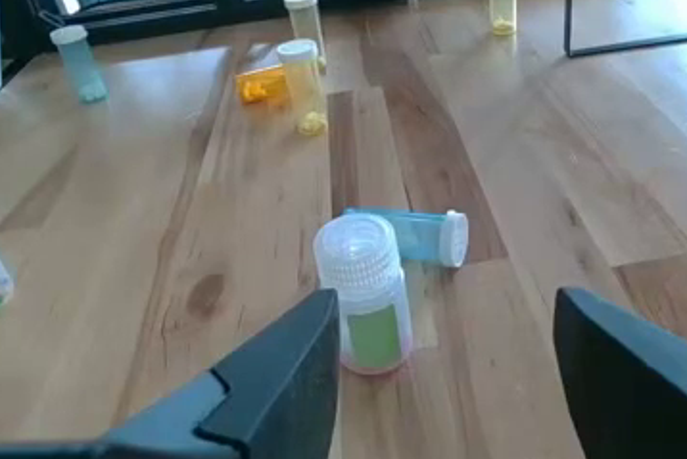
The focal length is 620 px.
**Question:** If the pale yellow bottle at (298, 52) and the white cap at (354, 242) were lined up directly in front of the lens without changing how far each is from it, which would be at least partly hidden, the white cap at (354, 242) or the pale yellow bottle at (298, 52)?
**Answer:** The pale yellow bottle

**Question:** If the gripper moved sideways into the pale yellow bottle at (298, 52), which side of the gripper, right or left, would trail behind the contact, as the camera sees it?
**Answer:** Right

